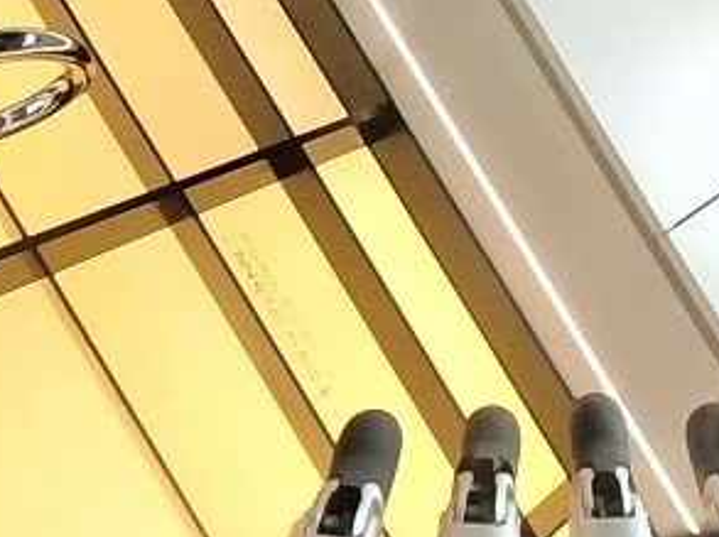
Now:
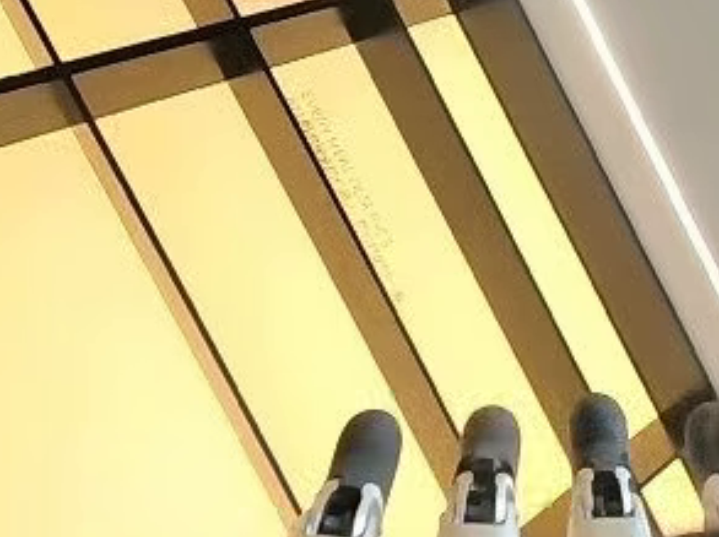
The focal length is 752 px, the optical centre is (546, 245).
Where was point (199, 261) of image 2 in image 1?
[148, 383]
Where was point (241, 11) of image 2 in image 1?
[176, 177]
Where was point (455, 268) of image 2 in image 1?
[370, 368]
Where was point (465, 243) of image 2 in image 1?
[378, 346]
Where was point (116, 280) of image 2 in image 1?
[78, 406]
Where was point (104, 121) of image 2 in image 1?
[62, 273]
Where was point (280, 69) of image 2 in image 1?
[208, 214]
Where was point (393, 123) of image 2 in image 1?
[312, 250]
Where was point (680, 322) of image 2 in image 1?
[570, 397]
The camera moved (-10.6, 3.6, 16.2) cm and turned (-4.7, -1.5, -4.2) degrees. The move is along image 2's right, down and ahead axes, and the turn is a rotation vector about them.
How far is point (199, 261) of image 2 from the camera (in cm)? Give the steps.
Match in image 1: (148, 383)
Lens distortion: small
Corrected for the turn = (148, 383) rotated by (4.7, 1.5, 4.2) degrees = (170, 291)
Shift in y = 291 - 261 = 30 px
Pixels from centre = 291 - 245 = 46 px
Depth = (focal length × move down - pixels from centre × move ahead) / shift = (752 × 3.6 - 46 × 16.2) / 30 = (2707.2 - 745.2) / 30 = 1962 / 30 = 65.4 cm
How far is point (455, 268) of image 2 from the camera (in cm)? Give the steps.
Match in image 1: (370, 368)
Lens distortion: small
Corrected for the turn = (370, 368) rotated by (4.7, 1.5, 4.2) degrees = (386, 293)
Shift in x = 386 - 455 = -69 px
Pixels from centre = 386 - 546 = -160 px
Depth = (focal length × move right - pixels from centre × move ahead) / shift = (752 × (-10.6) - (-160) × 16.2) / (-69) = (-7971.2 - (-2592)) / (-69) = -5379.2 / (-69) = 78.0 cm
